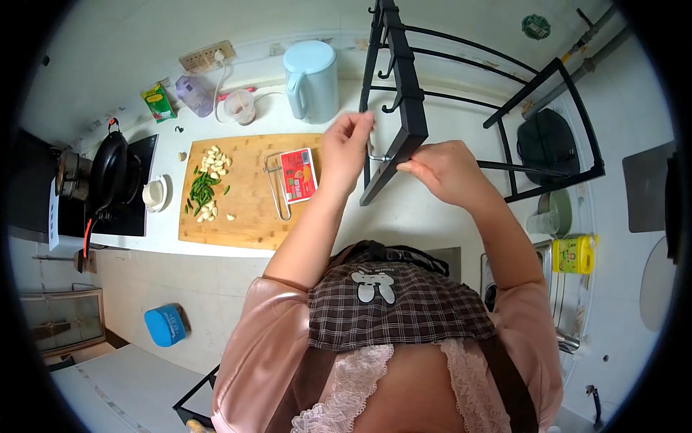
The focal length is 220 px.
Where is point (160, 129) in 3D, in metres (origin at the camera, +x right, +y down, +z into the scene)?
(-0.780, -0.331, 0.646)

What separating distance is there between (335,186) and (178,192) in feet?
2.171

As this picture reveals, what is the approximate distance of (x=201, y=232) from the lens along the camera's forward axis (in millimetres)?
584

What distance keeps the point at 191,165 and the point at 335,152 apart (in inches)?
24.35

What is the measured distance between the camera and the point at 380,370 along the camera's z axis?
0.172 meters

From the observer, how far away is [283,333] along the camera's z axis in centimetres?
21.2

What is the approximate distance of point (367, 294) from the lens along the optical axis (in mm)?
268

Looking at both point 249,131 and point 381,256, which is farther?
point 249,131

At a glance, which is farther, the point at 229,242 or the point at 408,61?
the point at 229,242

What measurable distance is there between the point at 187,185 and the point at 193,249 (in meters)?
0.214

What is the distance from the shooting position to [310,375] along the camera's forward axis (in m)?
0.162

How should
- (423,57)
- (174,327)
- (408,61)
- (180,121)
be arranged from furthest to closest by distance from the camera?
(174,327), (180,121), (423,57), (408,61)

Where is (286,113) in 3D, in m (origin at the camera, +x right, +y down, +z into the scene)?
(-0.190, -0.307, 0.653)

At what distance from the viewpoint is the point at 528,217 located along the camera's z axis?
25.45 inches

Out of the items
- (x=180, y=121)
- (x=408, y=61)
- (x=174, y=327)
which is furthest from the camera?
(x=174, y=327)

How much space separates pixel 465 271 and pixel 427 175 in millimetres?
521

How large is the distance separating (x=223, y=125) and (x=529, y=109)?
1.330 metres

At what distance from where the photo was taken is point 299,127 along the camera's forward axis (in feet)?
2.122

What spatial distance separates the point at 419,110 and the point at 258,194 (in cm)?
53.0

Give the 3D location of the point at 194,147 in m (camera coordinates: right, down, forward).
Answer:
(-0.530, -0.214, 0.623)

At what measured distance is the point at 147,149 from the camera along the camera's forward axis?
1.951 feet

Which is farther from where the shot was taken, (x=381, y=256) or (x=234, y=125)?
(x=234, y=125)

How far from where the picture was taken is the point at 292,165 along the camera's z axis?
580mm
